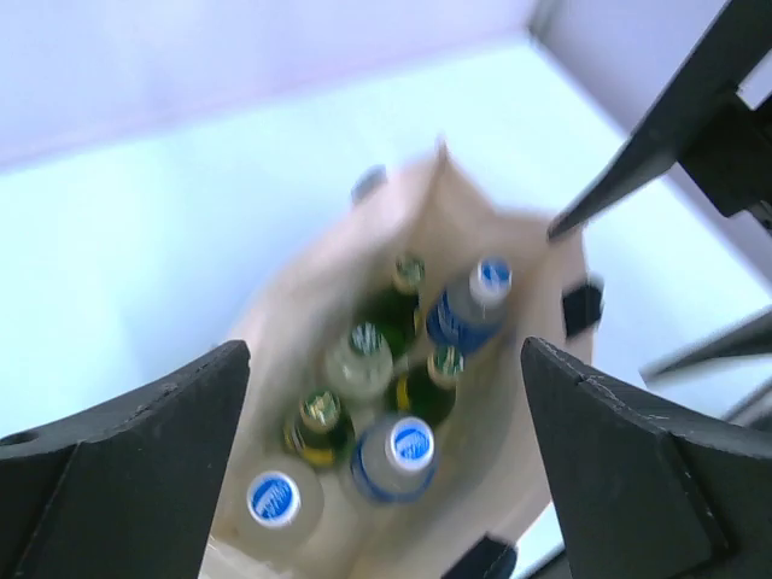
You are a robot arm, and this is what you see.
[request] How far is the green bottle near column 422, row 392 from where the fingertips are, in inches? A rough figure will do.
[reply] 11 in
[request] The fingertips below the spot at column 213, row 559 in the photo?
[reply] No
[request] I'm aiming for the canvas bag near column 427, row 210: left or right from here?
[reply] Right
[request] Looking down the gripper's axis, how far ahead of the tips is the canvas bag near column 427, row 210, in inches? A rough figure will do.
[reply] 9 in
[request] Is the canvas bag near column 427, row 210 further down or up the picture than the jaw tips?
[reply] Up
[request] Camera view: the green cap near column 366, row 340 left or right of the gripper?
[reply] Left
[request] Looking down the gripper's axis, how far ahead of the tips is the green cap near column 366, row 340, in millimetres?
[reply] 131 mm
